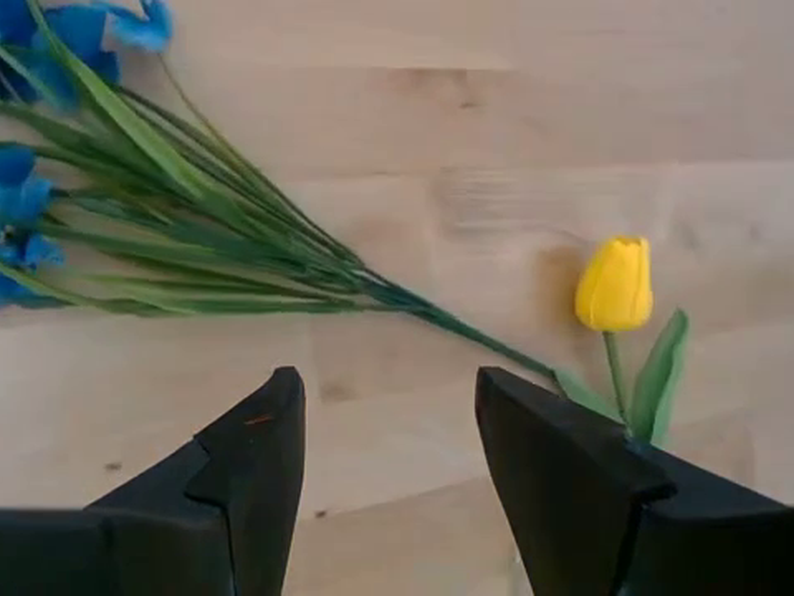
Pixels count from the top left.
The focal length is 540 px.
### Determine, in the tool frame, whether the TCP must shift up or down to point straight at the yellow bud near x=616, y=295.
down

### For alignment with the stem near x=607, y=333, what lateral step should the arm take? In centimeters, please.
12.6cm to the right

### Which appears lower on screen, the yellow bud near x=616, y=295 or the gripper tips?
the gripper tips

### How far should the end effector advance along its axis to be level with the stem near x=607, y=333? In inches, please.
6.0in

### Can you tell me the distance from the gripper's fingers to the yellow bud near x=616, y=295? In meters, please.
0.176m

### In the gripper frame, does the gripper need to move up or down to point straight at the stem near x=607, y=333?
down

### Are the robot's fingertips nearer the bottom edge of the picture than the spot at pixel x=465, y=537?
no

